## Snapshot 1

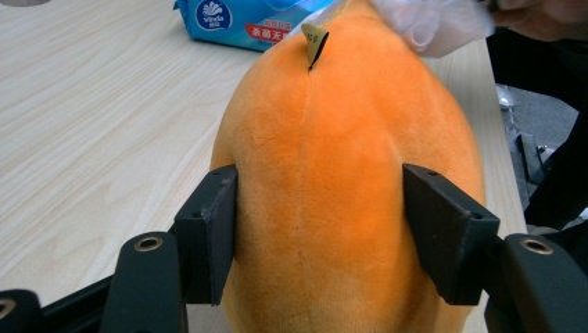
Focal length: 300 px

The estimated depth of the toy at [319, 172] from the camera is 3.3 in.
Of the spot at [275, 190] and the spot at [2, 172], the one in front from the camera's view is the spot at [275, 190].
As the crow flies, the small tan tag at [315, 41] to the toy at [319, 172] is 1.7 in.
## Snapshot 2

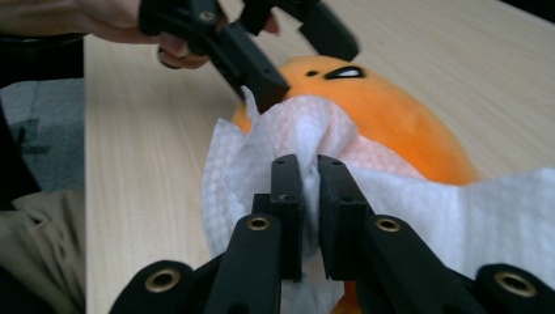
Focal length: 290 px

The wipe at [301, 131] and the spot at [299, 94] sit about 1.1 in from each other.
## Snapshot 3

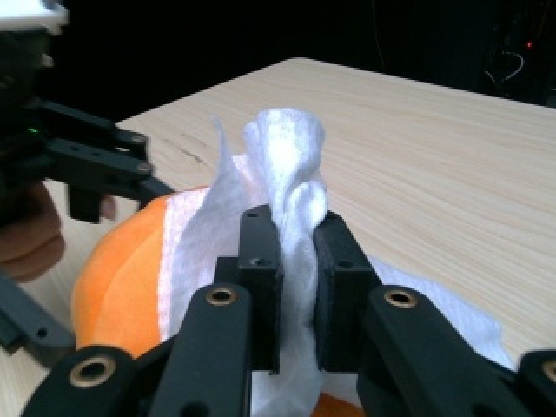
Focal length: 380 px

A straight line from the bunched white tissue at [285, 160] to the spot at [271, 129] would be 0.6 in long.
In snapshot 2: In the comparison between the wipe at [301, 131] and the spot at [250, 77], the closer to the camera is the wipe at [301, 131].
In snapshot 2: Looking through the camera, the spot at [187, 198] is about 8.1 in away.
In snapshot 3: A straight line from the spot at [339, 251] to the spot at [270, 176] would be 1.2 in long.
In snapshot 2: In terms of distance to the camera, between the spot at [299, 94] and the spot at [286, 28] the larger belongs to the spot at [286, 28].
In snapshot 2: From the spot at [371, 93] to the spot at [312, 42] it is 2.7 in.
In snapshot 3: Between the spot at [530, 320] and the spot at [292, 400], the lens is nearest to the spot at [292, 400].
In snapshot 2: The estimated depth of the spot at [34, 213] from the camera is 11.7 in.
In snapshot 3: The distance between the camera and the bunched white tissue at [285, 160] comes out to 4.0 in.
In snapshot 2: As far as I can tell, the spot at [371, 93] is 5.4 in from the camera.
